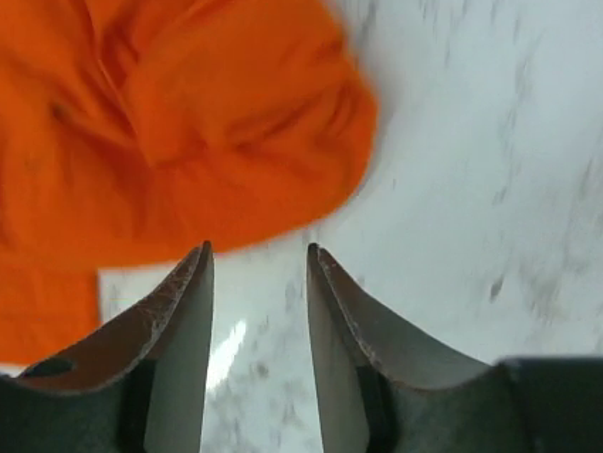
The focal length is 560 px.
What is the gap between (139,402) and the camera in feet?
0.24

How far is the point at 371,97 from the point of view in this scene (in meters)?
0.31

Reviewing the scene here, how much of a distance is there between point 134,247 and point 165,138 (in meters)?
0.07

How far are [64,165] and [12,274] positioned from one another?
0.09 metres

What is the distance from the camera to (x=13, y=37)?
298 mm

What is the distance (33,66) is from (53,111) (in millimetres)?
28

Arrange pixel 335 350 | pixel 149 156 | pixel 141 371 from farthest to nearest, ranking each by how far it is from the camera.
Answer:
pixel 149 156 → pixel 335 350 → pixel 141 371

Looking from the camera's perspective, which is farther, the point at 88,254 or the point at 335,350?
the point at 88,254

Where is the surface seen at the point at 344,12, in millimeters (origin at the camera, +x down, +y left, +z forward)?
(-128, -25, 325)

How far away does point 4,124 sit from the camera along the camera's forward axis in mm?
308

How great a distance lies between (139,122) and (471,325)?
22.9 cm

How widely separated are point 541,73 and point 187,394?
299mm

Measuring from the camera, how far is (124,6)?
0.968 feet

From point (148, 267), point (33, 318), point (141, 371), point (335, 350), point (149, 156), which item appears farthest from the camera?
point (33, 318)

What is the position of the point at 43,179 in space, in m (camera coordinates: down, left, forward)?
(-0.026, 0.146, 0.303)

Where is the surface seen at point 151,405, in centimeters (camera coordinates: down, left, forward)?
(2.5, 2.2, 8.0)

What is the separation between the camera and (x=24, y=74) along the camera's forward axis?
0.30 metres

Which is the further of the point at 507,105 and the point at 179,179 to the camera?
the point at 507,105

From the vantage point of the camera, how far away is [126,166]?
1.003 ft

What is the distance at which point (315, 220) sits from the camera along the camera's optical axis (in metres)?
0.34

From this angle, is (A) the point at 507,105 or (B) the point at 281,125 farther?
(A) the point at 507,105

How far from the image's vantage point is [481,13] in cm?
32.6

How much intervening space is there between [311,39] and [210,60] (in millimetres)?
56
